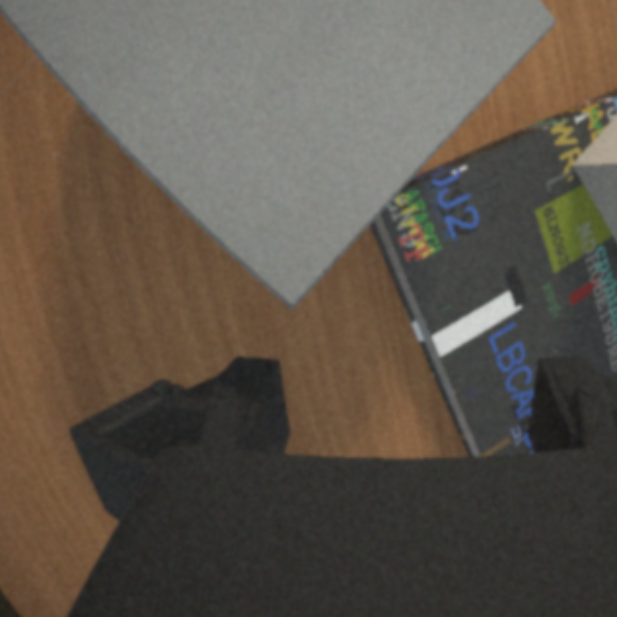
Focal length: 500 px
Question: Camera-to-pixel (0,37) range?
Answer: ~0.130 m

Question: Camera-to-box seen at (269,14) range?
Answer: ~0.070 m

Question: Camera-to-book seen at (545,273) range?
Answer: ~0.166 m

